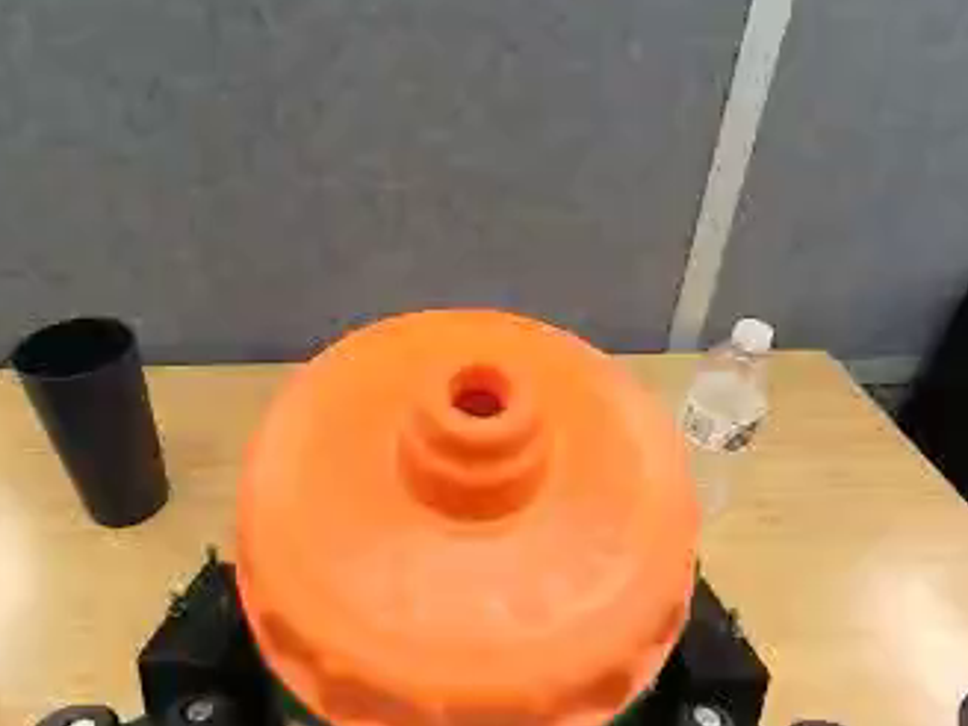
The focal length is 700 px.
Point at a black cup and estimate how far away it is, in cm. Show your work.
Pixel: (92, 435)
Endpoints: (60, 323), (153, 511)
Size in the image = √((153 - 60)² + (511 - 323)²) = 210 px
Actual size ≈ 17.5 cm
Distance = focal length · actual size / size in the image = 700 · 17.5 / 210 = 58.3 cm
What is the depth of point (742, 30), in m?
0.671
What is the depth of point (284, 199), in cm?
73.6
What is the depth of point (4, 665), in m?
0.509
